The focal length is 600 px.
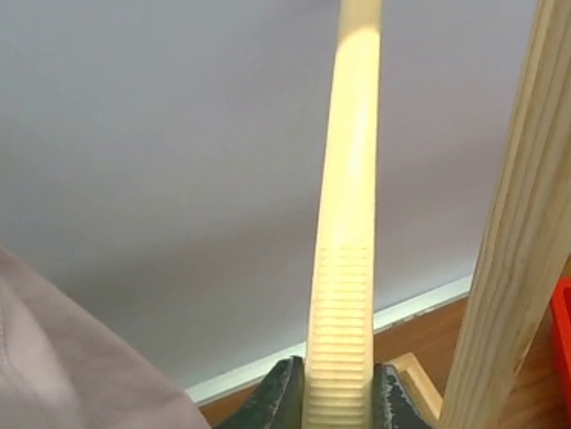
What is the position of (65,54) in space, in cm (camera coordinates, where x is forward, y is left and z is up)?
(40.3, 13.4, 9.8)

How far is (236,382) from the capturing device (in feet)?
2.211

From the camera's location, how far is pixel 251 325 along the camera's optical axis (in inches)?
25.65

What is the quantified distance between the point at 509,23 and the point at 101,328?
404 millimetres

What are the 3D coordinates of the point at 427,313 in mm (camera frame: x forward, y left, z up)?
(689, -169, -117)

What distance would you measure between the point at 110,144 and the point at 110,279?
0.140m

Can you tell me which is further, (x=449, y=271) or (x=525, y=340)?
(x=449, y=271)

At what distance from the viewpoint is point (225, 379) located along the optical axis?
0.676m

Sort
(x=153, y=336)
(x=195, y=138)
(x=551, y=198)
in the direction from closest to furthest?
(x=551, y=198) < (x=195, y=138) < (x=153, y=336)

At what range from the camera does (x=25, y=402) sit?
245 millimetres

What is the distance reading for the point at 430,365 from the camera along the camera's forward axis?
637 millimetres

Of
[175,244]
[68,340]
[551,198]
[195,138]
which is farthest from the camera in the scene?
[175,244]

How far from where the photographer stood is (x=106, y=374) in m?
0.372

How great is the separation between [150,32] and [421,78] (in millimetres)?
226

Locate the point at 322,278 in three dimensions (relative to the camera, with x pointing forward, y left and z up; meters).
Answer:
(0.152, -0.010, -0.016)

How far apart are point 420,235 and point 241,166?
24.3 cm

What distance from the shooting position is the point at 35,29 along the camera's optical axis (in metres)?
0.388

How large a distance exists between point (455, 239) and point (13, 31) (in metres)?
0.485

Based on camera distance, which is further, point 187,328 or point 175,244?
point 187,328

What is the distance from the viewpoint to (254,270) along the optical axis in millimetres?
596

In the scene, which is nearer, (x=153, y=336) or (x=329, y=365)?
(x=329, y=365)

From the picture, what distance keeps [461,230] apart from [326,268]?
1.823 feet

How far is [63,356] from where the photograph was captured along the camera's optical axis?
0.343 metres
